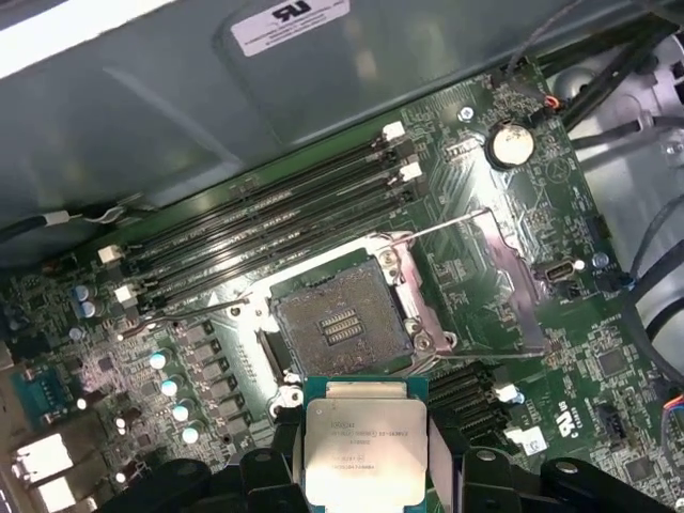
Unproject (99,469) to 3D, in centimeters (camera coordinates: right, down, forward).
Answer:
(-12.6, 10.8, 21.7)

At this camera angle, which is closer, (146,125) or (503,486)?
(503,486)

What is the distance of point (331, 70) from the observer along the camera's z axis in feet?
0.48

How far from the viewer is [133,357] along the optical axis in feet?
0.73

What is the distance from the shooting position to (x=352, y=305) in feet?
0.71

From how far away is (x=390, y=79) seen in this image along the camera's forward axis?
17.8 centimetres

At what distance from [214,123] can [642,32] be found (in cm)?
22.4

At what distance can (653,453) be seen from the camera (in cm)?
21.9

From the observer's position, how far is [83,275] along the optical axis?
22.0 cm

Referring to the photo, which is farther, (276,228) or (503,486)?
(276,228)

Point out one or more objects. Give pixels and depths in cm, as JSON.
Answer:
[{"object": "socket", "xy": [339, 322], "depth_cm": 21.6}, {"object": "cpu", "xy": [366, 450], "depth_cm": 14.4}, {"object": "round coin battery", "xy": [510, 142], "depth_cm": 20.9}]

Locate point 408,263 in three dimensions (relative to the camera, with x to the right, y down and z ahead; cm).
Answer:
(3.3, 0.1, 20.6)

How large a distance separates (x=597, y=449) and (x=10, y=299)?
320 millimetres

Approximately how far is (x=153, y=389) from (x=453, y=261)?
170mm

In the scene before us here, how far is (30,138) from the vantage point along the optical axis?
0.364ft

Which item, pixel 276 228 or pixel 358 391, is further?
pixel 276 228

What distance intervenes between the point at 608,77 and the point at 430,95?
0.10 metres

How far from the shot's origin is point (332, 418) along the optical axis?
14.4 centimetres
